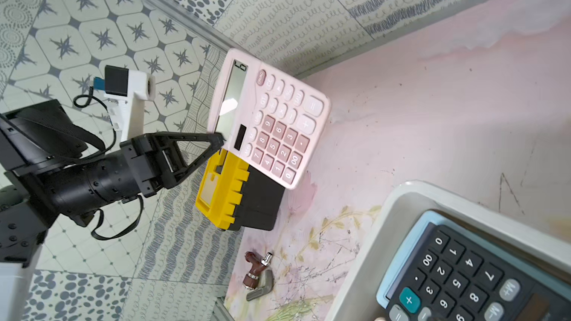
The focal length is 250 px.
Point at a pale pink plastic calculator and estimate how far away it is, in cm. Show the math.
Pixel: (269, 112)
Opposite edges: (213, 93), (315, 146)
Size in the image = √((315 - 213)² + (146 - 93)²) = 115 px
Actual size ≈ 15.1 cm
Distance from the camera = focal length × actual size / size in the image = 250 × 15.1 / 115 = 32.8 cm
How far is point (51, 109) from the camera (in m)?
0.281
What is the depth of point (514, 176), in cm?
31.2
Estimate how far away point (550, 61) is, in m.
0.314
